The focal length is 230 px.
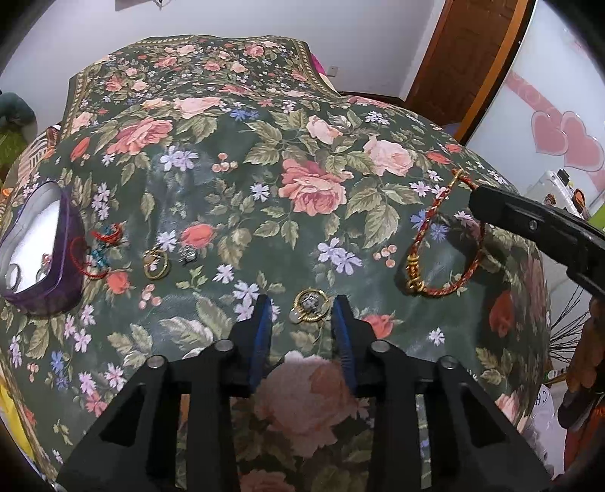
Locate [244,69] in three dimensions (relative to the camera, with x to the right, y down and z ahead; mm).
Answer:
(-151, -440, 453)

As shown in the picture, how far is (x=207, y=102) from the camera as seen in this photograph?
7.73 inches

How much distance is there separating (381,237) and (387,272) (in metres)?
0.024

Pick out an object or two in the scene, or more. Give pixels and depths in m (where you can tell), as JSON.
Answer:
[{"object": "heart-shaped purple tin", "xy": [41, 249]}, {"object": "wooden door", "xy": [465, 56]}, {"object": "pale charm", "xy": [295, 315], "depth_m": 0.125}, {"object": "gold hoop", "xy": [155, 260]}]

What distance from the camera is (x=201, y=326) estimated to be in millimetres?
110

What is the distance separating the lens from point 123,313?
0.325 ft

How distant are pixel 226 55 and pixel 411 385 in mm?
701

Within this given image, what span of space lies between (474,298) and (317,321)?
0.098 metres

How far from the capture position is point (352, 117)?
21.1 cm

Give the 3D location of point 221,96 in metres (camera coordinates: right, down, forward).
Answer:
(-0.094, -0.167, 0.214)

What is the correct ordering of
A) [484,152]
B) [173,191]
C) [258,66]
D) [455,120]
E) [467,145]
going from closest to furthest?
[173,191]
[258,66]
[484,152]
[467,145]
[455,120]

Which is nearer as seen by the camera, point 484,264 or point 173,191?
point 484,264

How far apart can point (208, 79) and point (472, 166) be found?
0.431 metres

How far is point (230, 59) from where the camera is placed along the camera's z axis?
1.443 ft

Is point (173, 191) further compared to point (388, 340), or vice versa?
point (173, 191)

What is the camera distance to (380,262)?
137 mm

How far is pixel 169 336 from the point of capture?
10.2 cm

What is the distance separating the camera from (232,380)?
6.5cm
